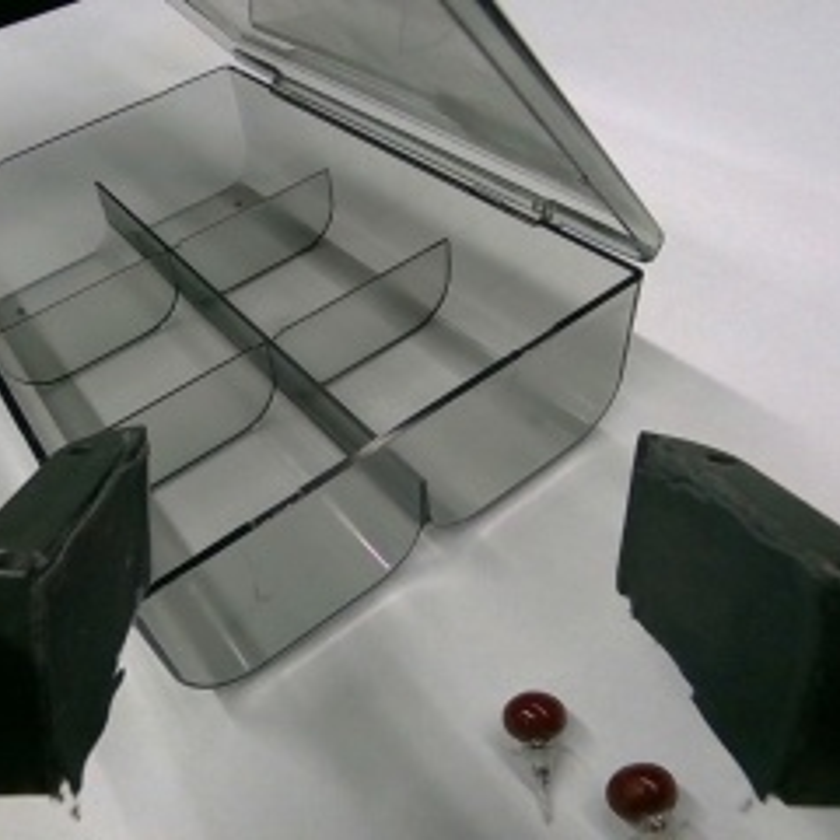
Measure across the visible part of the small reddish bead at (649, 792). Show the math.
True span ≈ 1.1 cm
Opposite edges: (607, 792), (677, 792)
Span in pixels = 677 - 607 = 70 px
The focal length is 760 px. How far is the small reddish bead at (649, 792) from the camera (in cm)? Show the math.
Depth = focal length · true span / span in pixels = 760 · 1.1 / 70 = 11.9 cm
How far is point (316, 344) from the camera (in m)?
0.20
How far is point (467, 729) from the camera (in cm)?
14.4
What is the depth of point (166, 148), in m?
0.27
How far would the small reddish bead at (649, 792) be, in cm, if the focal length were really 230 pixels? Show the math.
Depth = focal length · true span / span in pixels = 230 · 1.1 / 70 = 3.6 cm
